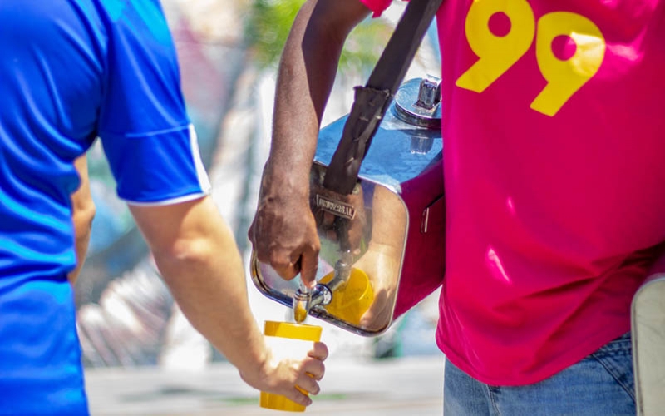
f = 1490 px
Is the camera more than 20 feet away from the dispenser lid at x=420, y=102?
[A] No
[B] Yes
A
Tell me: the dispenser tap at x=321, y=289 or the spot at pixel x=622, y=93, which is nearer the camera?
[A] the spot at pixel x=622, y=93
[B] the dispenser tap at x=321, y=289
A
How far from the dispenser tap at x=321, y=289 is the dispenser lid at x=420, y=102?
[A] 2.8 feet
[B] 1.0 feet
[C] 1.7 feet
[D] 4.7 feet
B
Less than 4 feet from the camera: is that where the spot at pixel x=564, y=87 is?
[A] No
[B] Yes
A
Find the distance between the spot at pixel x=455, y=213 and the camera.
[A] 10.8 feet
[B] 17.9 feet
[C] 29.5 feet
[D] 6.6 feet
D
